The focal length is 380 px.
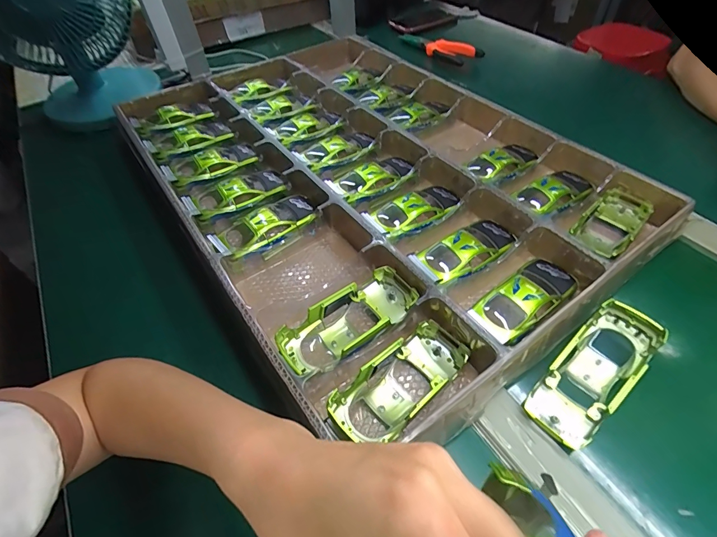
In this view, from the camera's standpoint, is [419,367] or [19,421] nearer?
[19,421]

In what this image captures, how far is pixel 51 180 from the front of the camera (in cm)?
77.3

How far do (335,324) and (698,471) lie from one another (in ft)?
1.014

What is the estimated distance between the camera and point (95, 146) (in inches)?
26.75

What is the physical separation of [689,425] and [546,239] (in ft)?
0.644

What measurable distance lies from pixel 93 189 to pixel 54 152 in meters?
0.097

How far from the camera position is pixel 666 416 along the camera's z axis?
1.038ft

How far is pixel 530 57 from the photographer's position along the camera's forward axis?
74.6 cm

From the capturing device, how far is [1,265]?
962 millimetres

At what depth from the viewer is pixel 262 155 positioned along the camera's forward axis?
53.2 cm

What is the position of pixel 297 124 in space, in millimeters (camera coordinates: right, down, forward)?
(-88, -209, 550)

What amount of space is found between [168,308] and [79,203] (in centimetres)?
32.3

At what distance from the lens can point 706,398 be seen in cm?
32.4

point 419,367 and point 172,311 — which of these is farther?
point 172,311

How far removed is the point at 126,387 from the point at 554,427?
0.325 metres

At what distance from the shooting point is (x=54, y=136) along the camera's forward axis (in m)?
0.670

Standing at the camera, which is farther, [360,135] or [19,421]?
[360,135]

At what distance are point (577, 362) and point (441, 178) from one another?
0.886ft

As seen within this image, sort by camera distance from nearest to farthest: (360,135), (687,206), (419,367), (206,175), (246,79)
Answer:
(419,367), (687,206), (206,175), (360,135), (246,79)

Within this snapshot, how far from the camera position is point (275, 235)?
42.1 centimetres

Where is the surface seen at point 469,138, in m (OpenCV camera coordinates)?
(0.177, -0.208, 0.605)

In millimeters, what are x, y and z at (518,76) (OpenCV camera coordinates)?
(320, -383, 755)

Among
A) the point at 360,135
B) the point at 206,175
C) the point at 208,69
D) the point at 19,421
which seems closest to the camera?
the point at 19,421
